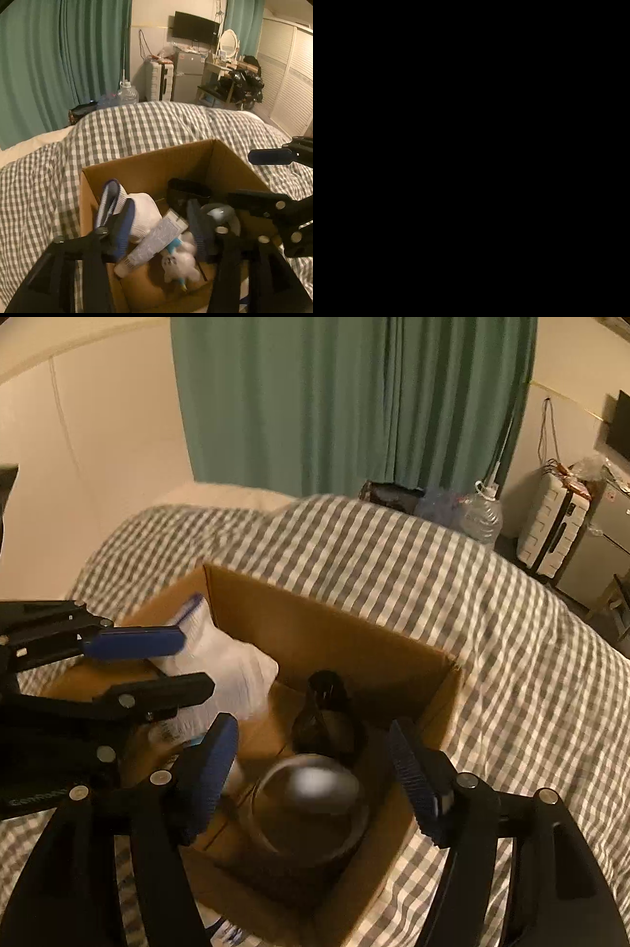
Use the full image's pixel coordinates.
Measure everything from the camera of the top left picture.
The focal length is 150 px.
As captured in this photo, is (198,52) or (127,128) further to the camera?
(198,52)

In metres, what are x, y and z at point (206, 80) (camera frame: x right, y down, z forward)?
(0.724, -1.124, 1.886)

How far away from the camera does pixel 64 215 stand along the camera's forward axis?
0.202m

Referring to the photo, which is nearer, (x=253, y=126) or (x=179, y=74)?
(x=253, y=126)

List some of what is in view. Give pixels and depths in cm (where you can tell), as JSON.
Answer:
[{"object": "white tube", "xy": [157, 238], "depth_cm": 16.6}, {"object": "open cardboard box", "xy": [154, 164], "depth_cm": 21.0}, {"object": "blue cuff", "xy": [112, 187], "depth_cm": 15.4}, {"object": "pale blue-white case", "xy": [219, 214], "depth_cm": 19.1}, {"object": "water jug", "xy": [128, 95]}, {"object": "white plush toy", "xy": [181, 262], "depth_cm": 13.7}]

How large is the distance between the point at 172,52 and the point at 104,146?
1887mm

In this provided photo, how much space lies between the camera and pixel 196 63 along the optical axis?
1589 millimetres

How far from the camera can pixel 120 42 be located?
151.4cm

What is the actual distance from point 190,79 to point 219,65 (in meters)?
0.547

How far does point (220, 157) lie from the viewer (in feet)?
0.754

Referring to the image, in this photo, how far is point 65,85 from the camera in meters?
1.498

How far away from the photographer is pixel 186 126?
0.365 m

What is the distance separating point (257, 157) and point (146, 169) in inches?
5.73

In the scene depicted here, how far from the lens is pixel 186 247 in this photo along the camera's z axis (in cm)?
15.3

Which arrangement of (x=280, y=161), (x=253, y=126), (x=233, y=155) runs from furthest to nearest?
(x=253, y=126), (x=233, y=155), (x=280, y=161)

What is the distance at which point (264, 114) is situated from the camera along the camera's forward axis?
2.078m

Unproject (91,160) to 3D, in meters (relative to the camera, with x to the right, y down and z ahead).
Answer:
(-0.123, 0.006, 0.262)

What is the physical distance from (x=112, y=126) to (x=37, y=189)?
234 millimetres
